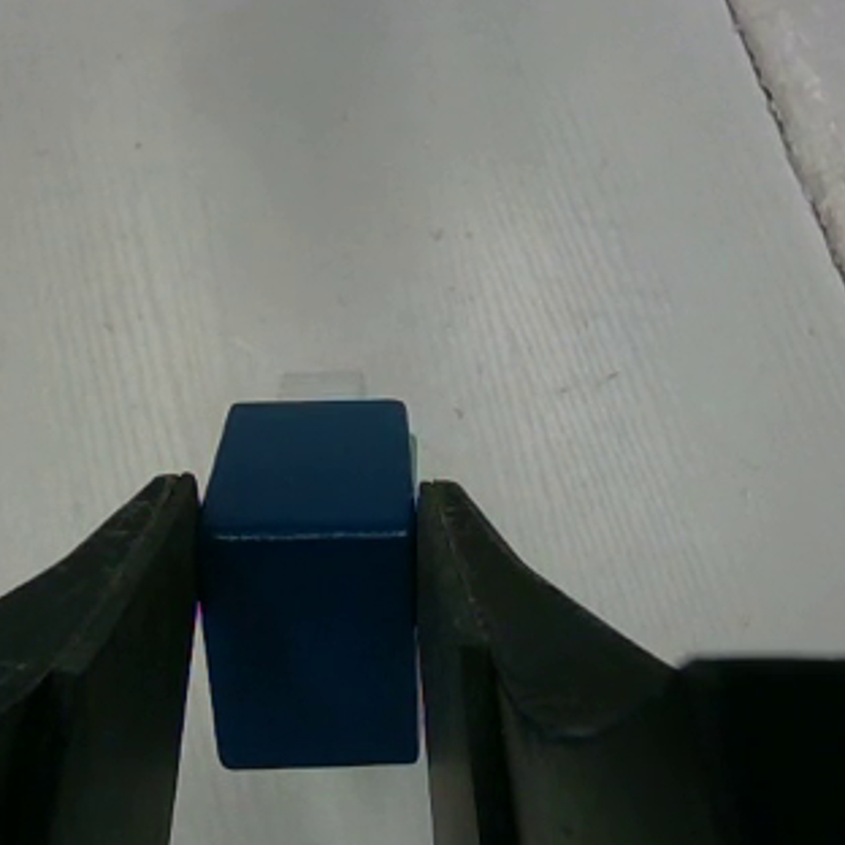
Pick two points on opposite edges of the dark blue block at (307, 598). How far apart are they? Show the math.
Physical size ≈ 5.5 cm
Edge pixels: (305, 402), (310, 768)
Size in pixels = √((310 - 305)² + (768 - 402)²) = 366 px
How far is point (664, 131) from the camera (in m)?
0.333
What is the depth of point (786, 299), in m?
0.314
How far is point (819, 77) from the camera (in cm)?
33.3
